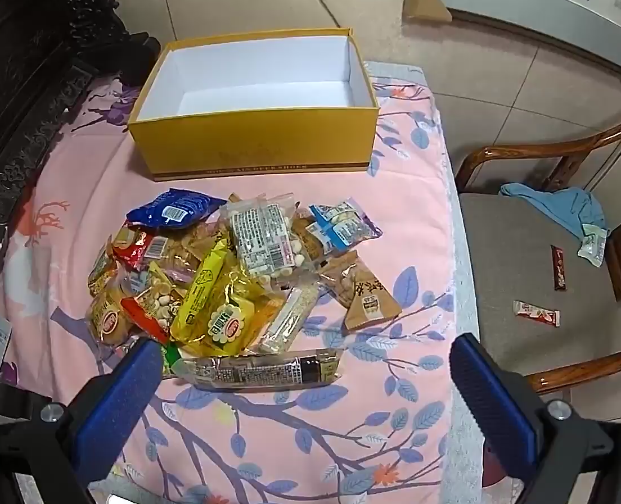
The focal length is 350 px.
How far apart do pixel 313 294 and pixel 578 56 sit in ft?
2.645

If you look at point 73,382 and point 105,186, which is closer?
point 73,382

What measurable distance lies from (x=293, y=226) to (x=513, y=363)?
1.741 feet

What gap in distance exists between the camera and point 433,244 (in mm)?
437

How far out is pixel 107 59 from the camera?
549 mm

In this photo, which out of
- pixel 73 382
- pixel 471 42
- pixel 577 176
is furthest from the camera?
pixel 577 176

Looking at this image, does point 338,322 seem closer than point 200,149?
Yes

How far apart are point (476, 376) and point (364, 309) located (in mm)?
279

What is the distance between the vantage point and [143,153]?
43.1 centimetres

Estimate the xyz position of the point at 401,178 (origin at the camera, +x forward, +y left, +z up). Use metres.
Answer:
(0.488, -0.133, 0.107)

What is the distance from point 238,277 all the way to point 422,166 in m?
0.325

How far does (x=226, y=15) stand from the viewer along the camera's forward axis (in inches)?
22.09

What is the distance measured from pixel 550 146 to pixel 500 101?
0.172 metres

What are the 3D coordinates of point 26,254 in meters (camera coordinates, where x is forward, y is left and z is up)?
(0.425, 0.463, -0.009)

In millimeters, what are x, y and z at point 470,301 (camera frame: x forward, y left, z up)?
(402, -202, -64)

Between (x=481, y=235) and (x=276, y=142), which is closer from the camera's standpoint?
(x=276, y=142)

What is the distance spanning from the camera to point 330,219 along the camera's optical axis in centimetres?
42.1

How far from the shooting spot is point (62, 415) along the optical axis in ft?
0.205

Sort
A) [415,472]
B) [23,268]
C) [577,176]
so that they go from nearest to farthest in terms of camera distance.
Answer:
[415,472]
[23,268]
[577,176]

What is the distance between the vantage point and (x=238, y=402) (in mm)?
345

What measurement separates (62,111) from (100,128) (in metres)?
0.091

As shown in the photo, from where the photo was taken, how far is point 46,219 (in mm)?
434

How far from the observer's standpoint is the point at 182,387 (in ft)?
1.153
